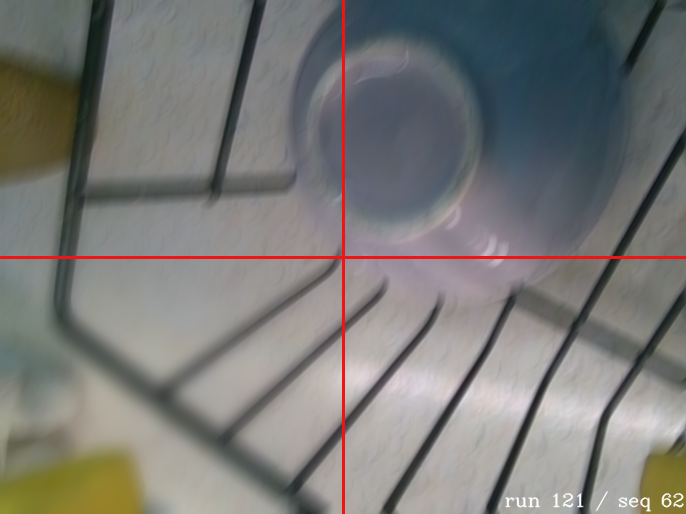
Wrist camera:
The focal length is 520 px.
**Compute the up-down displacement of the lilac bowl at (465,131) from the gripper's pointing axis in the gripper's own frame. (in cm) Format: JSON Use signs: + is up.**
{"up_cm": 4.9}

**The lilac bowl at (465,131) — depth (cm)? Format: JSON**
{"estimate_cm": 12.6}

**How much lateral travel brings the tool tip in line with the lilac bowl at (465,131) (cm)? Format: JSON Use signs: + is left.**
{"left_cm": -1.9}

